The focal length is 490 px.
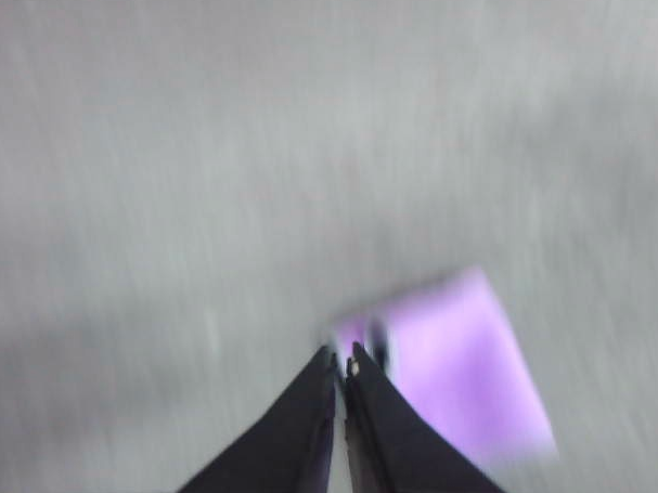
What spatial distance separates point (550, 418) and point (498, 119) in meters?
0.292

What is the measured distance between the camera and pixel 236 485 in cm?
7.0

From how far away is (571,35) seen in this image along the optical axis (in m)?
0.599

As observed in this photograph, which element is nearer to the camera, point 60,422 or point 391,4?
point 60,422

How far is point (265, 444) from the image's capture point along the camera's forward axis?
0.263 feet

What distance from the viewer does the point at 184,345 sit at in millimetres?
331

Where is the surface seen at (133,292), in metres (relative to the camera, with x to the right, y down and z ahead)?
(-0.133, 0.031, 0.339)

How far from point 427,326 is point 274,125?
0.716 feet

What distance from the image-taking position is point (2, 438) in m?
0.285

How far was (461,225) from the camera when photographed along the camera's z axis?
0.428m

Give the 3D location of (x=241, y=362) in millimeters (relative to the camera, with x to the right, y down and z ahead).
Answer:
(-59, 78, 334)

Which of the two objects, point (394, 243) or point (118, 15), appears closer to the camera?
point (394, 243)

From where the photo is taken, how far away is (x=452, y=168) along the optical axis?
45.8 centimetres

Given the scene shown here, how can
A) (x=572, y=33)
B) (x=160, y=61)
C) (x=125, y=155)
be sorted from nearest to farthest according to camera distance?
(x=125, y=155), (x=160, y=61), (x=572, y=33)

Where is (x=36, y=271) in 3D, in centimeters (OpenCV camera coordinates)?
(-19.3, 1.6, 33.2)

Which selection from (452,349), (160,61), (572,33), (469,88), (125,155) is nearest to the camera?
(452,349)

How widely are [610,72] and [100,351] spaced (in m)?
0.616

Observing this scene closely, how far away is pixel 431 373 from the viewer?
34.3 cm

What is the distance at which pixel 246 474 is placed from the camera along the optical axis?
72 millimetres

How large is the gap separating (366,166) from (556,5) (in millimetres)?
389

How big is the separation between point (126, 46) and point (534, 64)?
16.90 inches

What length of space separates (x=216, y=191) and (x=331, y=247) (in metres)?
0.101

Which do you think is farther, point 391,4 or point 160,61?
point 391,4
